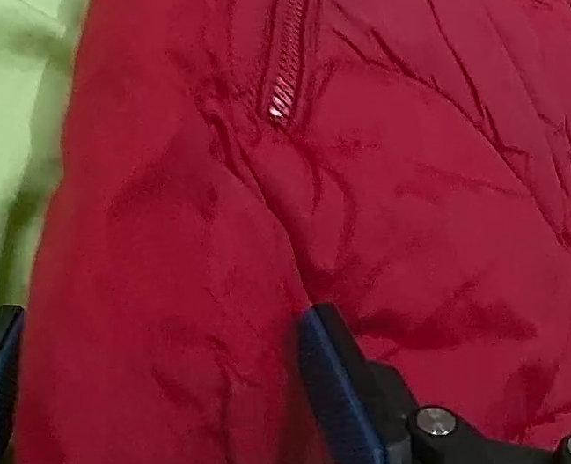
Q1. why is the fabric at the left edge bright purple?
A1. it's not purple, it's light green.

Q2. Estimate how far from the lens point x=544, y=420 is. Answer in cm. Use a full sentence.
A2. Point x=544, y=420 appears at a camera distance of 17.1 centimetres.

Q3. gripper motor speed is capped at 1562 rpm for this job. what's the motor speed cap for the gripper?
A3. the gripper motor speed is capped at 1562 rpm.

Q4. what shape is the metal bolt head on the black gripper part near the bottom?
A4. it's round.

Q5. distance from camera to the red puffer jacket at pixel x=369, y=128, in cm? Use a full sentence.
A5. In camera coordinates, the red puffer jacket at pixel x=369, y=128 has a depth of 16.1 centimetres.

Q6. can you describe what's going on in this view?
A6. a red, wrinkled piece of clothing with a zipper fills most of the view, lying over something light green that shows at the left. dark gripper fingers reach in from the bottom, and one of them is pressed up against the red fabric.

Q7. Distance of point x=210, y=114 from the lens, in cm? Use a full sentence.
A7. The distance between the lens and point x=210, y=114 is 12.3 centimetres.

